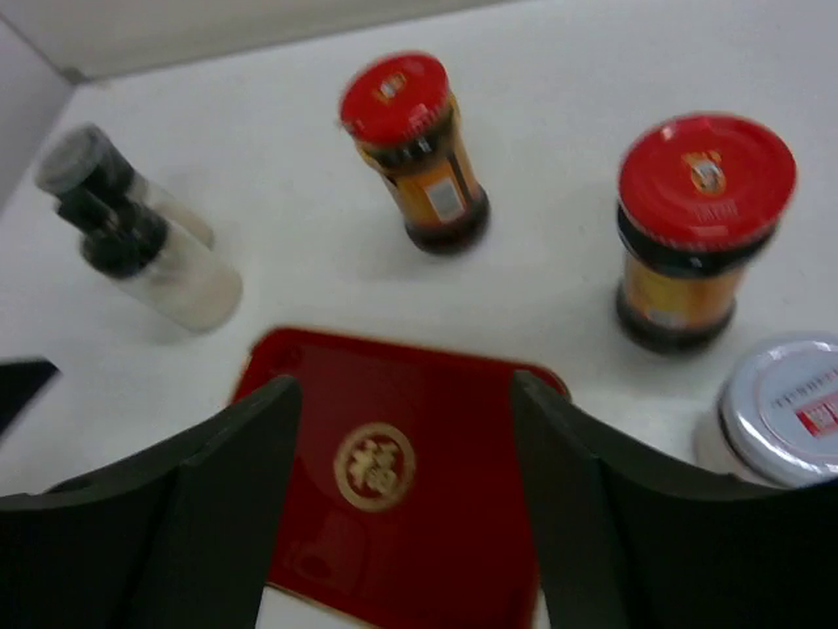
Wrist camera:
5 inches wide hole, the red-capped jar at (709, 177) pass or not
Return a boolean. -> true
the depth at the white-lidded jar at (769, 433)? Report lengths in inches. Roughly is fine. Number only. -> 8
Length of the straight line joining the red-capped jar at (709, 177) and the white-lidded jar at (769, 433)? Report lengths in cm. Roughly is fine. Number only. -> 10
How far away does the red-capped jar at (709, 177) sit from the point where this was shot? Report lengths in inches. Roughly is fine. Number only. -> 8
